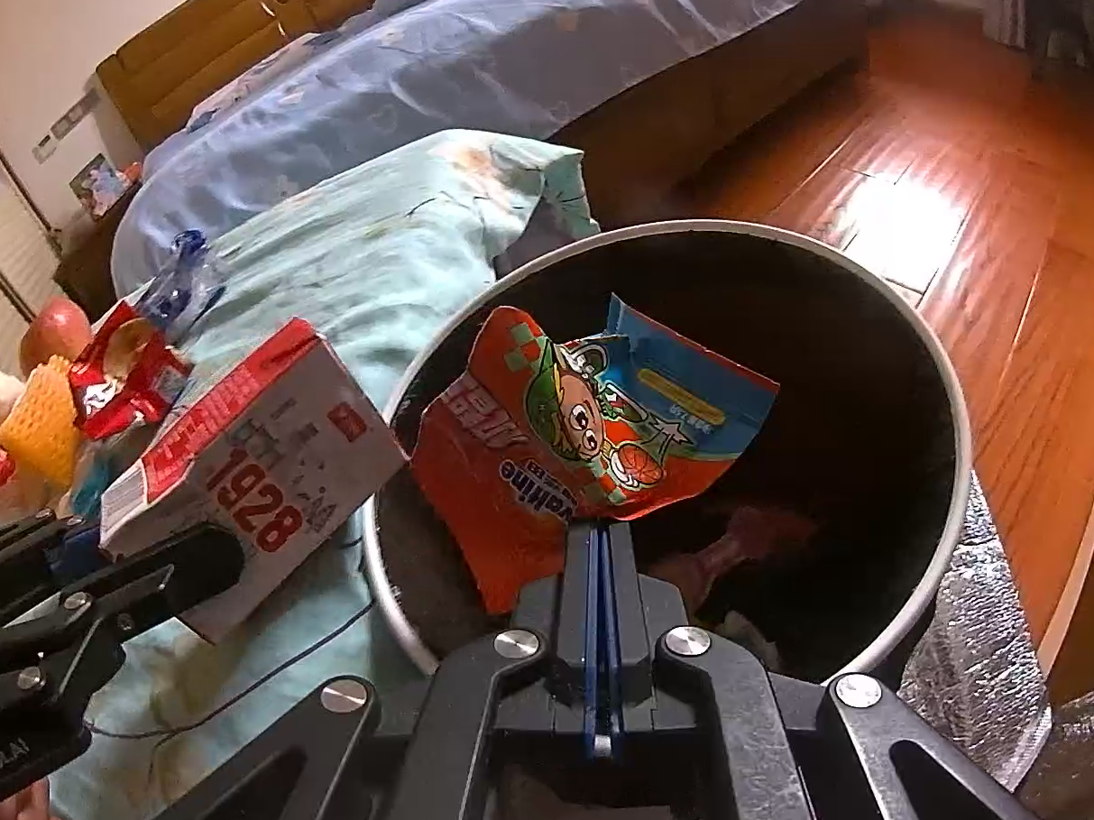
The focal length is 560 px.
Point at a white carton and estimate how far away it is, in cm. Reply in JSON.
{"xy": [285, 447], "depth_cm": 12.5}
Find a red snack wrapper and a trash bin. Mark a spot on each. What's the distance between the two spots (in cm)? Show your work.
Red snack wrapper: at (620, 423), depth ~ 12.8 cm
Trash bin: at (860, 444), depth ~ 21.8 cm
Offset across the image ~ 11.0 cm
Depth offset = 21.8 - 12.8 = 9.0 cm
Total distance = sqrt(offset across the image**2 + depth offset**2) = sqrt(11.0**2 + 9.0**2) = 14.2 cm
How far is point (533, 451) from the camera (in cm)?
12.2
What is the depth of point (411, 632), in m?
0.140
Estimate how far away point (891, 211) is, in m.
0.873
